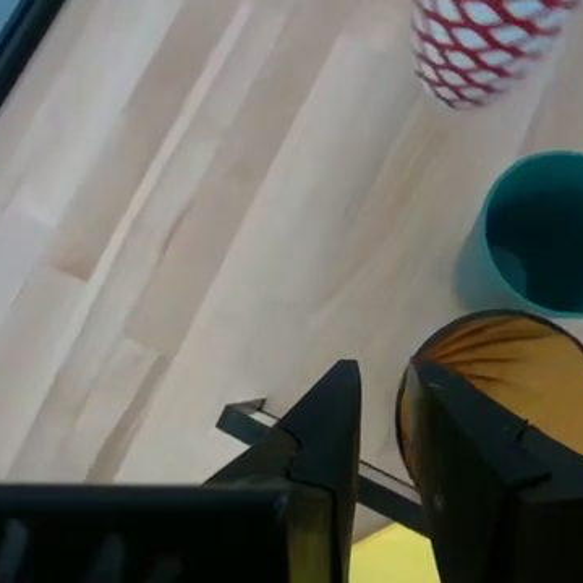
Counting only the direction the gripper points, the amber tumbler at 525,363 is ahead of the jaw tips by 13 cm.
The gripper's remaining advance to be level with the green cup is 24 cm.
Lining my fingers up with the amber tumbler at 525,363 takes a sideways move of 9 cm to the right.
The side offset from the fingertips to the green cup works out to 14 cm to the right.
